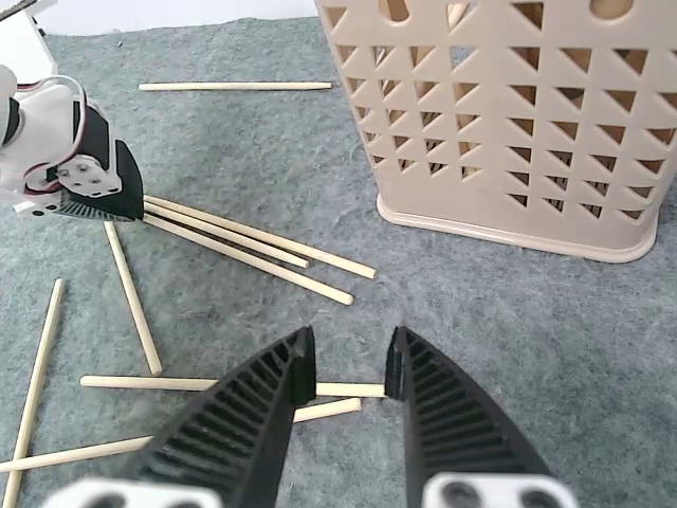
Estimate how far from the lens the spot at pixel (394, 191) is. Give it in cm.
26 centimetres
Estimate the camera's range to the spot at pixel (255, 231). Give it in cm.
30 centimetres
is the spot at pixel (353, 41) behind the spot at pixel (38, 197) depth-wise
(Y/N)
N
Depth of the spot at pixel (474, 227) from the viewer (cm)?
26 centimetres
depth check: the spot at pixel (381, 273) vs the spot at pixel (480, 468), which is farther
The spot at pixel (381, 273)
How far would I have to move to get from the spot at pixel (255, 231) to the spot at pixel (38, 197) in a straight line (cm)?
12 centimetres
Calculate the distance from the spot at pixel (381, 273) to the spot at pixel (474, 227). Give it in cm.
6 centimetres
